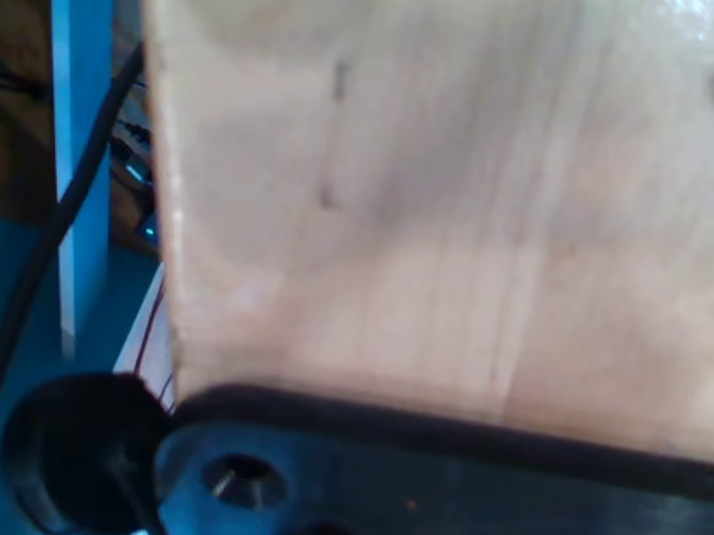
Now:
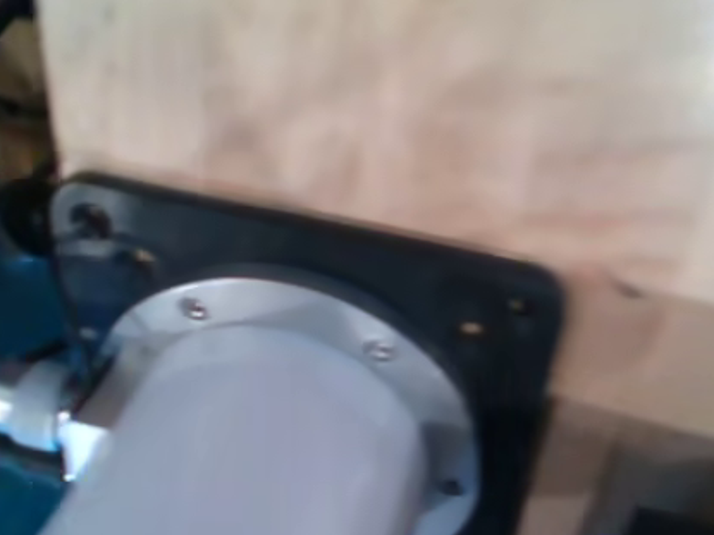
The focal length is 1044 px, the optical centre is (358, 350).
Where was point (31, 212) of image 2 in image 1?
[107, 451]
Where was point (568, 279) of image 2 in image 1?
out of view
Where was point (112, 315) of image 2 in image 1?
out of view
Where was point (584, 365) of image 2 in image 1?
out of view
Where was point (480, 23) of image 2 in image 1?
out of view
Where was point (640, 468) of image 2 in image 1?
out of view
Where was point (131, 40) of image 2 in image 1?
[396, 138]
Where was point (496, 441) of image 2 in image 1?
out of view
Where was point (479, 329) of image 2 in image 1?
out of view
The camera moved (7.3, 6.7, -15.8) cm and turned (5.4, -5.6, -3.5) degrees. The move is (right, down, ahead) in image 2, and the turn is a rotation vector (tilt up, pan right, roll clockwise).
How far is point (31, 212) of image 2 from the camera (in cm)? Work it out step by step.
Same point in image 1: (107, 451)
Lens distortion: small
With the camera's turn undone = (107, 451) rotated by (-5.4, 5.6, 3.5) degrees = (202, 536)
Shift in y = 536 - 212 = 324 px
Pixels from centre = 536 - 350 = 186 px
Depth = (focal length * move down - pixels from centre * move ahead) / shift = (1044 * 6.7 - 186 * (-15.8)) / 324 = (6994.8 - (-2938.8)) / 324 = 9933.6 / 324 = 30.7 cm
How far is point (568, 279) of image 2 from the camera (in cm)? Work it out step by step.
Same point in image 1: out of view, so can't triangulate
Estimated depth ≈ 27.8 cm
